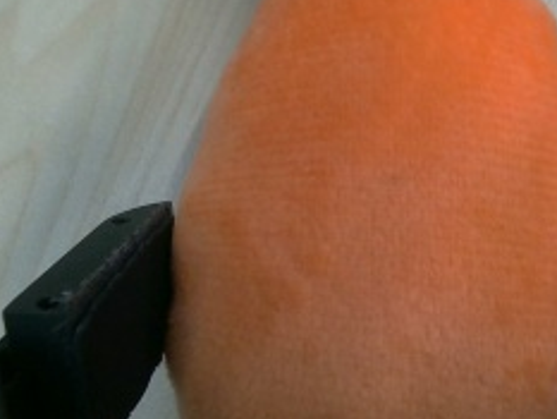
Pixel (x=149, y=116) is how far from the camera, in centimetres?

Close to 12.6 cm.

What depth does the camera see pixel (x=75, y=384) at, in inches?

Approximately 2.6 in.

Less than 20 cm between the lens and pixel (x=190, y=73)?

yes

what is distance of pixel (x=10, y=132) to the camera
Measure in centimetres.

Depth: 13.1 cm.

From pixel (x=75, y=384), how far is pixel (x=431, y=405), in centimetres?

4.4 cm or so.

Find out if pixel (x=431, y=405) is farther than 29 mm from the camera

yes

